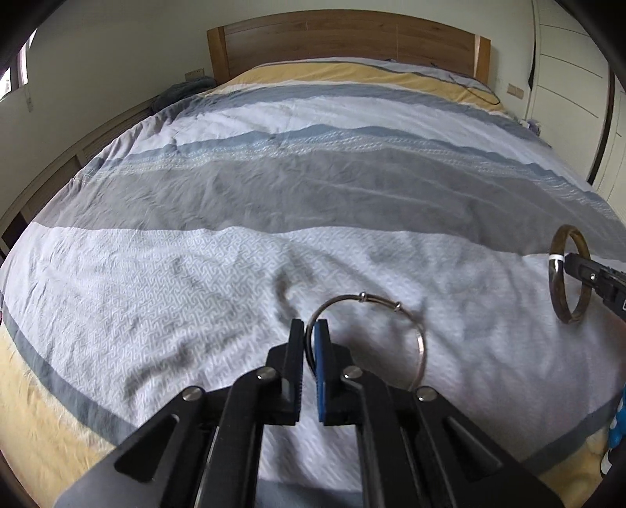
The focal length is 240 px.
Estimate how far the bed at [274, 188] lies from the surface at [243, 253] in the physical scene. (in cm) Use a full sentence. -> From the surface at [243, 253] to the bed at [274, 188] it is 9.2 cm.
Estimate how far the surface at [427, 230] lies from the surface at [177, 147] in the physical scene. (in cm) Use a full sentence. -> From the surface at [177, 147] to the surface at [427, 230] it is 46.1 cm.
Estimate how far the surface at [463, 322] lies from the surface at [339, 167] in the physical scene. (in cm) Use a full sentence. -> From the surface at [339, 167] to the surface at [463, 322] it is 20.1 cm.
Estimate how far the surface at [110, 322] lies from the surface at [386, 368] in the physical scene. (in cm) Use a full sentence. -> From the surface at [386, 368] to the surface at [110, 322] it is 19.9 cm.
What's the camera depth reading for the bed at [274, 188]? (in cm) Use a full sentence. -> From the viewpoint of this photo, the bed at [274, 188] is 23.5 cm away.
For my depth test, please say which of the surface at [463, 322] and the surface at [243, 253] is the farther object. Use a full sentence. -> Comparing the surface at [243, 253] and the surface at [463, 322], the more distant object is the surface at [243, 253].
